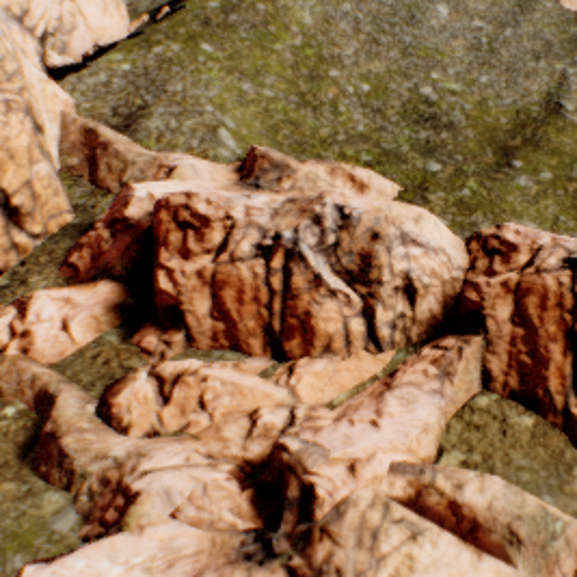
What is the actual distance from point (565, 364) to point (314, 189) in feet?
69.6

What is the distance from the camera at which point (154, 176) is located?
4920cm

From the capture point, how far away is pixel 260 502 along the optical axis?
2761cm

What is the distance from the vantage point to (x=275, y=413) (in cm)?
3224

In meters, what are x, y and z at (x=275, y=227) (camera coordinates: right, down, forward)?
(-0.45, -3.32, 37.77)

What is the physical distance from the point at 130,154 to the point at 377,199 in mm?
19905

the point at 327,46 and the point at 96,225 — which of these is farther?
the point at 327,46

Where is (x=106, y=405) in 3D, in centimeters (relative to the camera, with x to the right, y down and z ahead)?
(-784, 518, 3354)

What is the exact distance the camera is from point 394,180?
51895 mm

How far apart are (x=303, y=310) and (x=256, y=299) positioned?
2.61 metres

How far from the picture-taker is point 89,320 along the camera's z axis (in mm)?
39280

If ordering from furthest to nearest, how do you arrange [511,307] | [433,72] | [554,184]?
[433,72] > [554,184] > [511,307]

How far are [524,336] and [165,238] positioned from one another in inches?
796

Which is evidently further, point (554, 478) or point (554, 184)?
point (554, 184)

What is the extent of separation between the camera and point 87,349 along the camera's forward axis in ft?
126

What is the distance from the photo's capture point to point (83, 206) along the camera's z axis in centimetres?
4957

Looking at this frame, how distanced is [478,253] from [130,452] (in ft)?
68.5

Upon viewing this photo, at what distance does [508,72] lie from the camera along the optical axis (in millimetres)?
64727

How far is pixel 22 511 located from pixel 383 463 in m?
14.2

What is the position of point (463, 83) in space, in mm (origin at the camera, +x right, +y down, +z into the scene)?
(16853, -19708, 63443)

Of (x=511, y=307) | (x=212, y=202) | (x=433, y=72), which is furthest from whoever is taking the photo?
(x=433, y=72)

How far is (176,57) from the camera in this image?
2410 inches

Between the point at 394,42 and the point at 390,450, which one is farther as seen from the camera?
the point at 394,42
